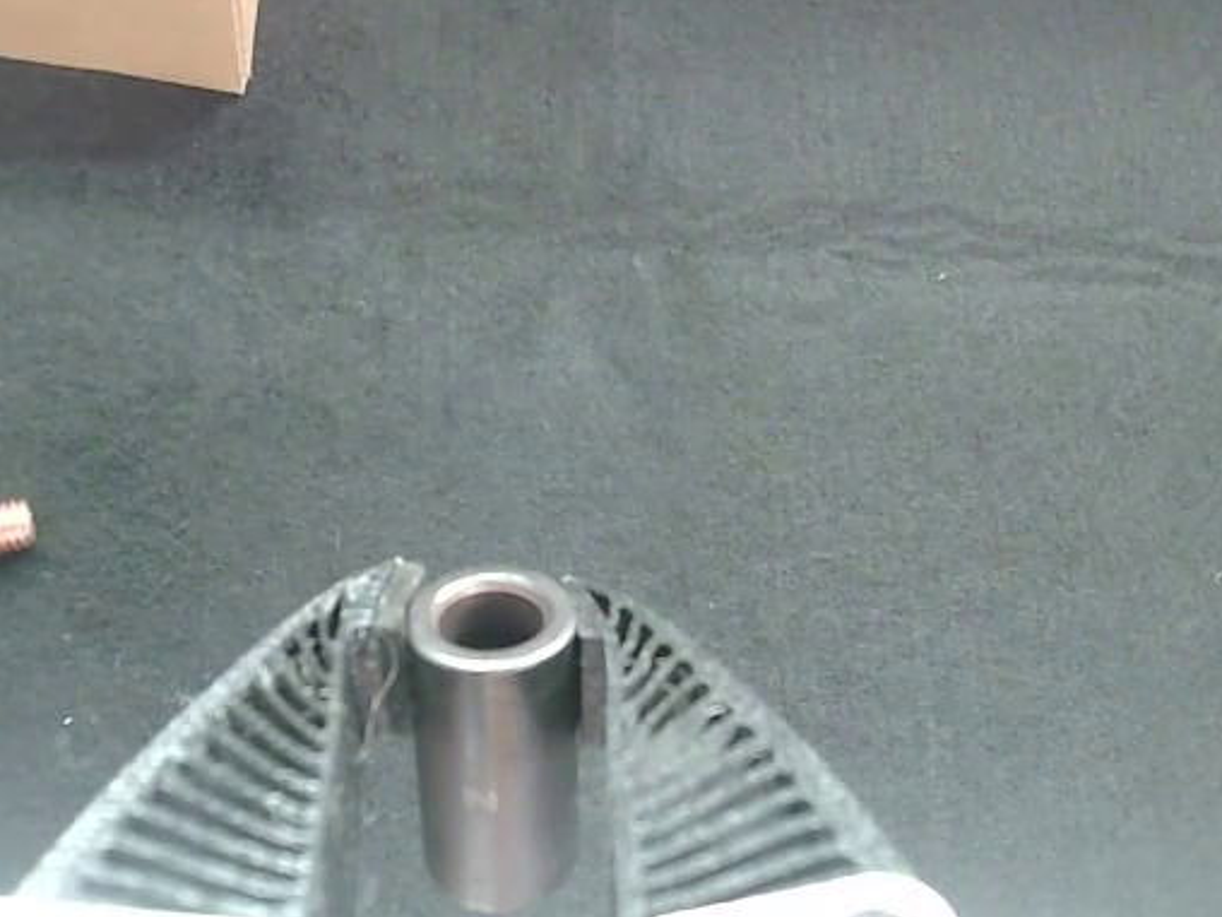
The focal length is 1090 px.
(1) will need to grip the dark sleeve, how wide is it
A rough figure will do.
Solution: Roughly 2 cm.
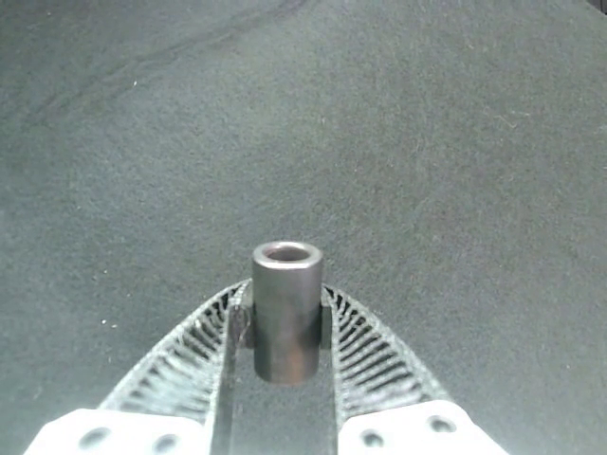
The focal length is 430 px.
(2) will need to grip the sleeve, how wide is it
A rough figure will do.
Solution: Roughly 2 cm.
